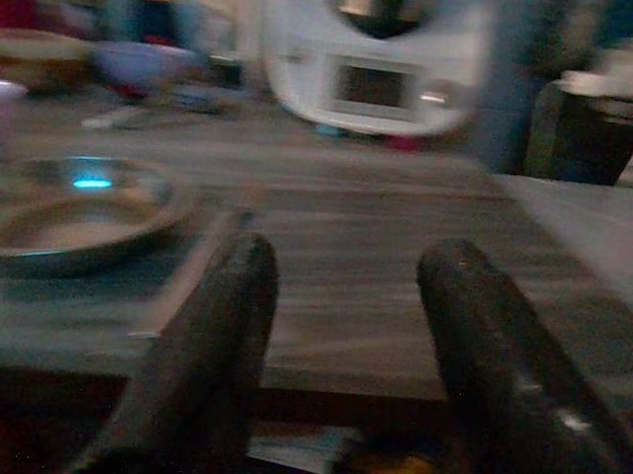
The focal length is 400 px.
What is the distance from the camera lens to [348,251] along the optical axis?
283mm

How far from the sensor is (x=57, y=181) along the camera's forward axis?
0.284 m

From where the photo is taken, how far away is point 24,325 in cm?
19.1

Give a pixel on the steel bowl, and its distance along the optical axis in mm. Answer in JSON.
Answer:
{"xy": [70, 213], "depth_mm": 265}

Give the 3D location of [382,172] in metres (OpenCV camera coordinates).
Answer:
(0.071, -0.066, 0.432)

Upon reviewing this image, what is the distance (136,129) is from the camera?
46.0 cm

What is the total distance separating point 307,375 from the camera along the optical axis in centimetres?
19.0

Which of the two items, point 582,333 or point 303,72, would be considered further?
point 303,72

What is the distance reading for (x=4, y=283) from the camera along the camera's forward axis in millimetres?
210

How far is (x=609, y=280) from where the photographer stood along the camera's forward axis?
0.963 feet

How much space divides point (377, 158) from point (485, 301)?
0.407 meters

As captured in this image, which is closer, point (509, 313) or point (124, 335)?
point (509, 313)

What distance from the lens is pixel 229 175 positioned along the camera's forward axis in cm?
36.5

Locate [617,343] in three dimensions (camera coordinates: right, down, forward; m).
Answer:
(0.179, 0.065, 0.236)

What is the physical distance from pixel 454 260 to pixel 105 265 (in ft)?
0.687

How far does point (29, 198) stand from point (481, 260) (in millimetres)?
292

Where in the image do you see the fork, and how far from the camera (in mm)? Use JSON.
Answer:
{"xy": [187, 276], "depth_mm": 232}

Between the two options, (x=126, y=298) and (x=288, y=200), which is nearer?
(x=126, y=298)

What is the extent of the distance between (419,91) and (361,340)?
1.375ft
